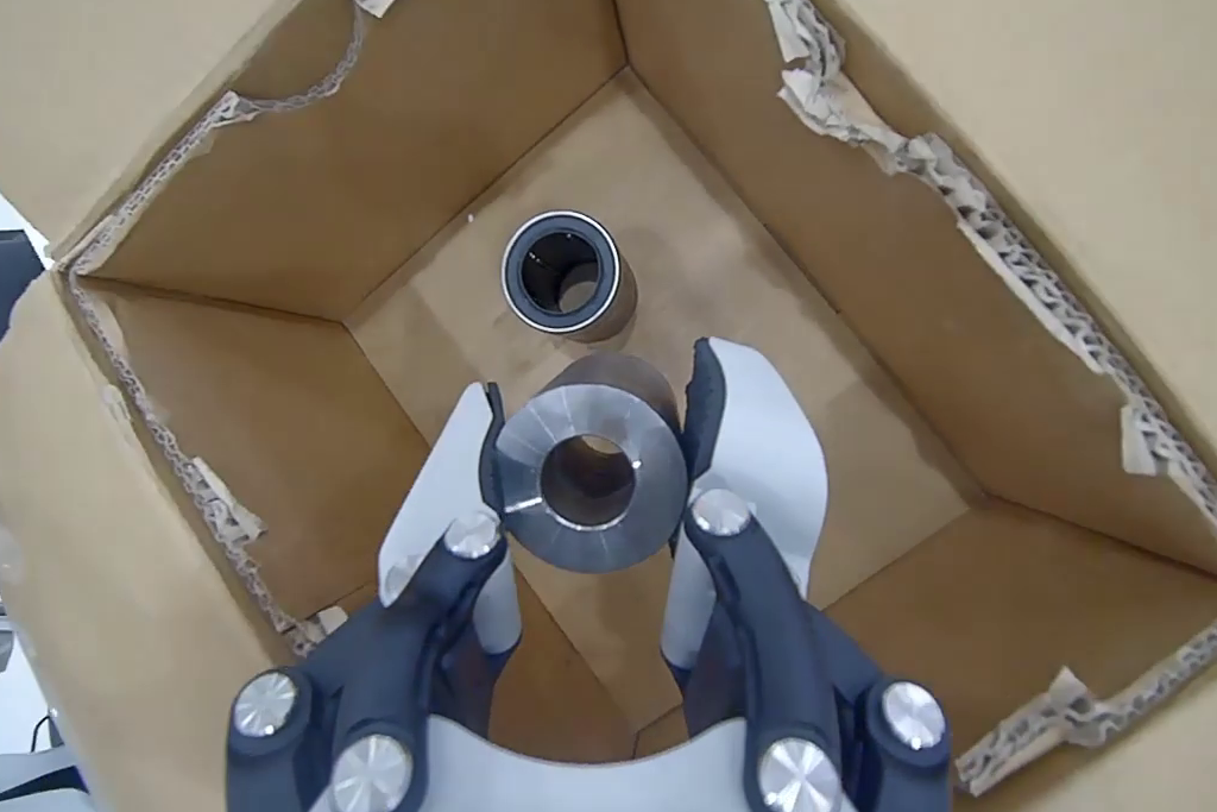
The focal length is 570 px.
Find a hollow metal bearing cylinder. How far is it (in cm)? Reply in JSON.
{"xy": [606, 518], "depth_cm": 10.2}
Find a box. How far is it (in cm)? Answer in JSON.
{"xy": [901, 92], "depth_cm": 13.5}
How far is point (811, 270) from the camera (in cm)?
27.6
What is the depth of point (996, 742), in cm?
14.0
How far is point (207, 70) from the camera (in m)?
0.172
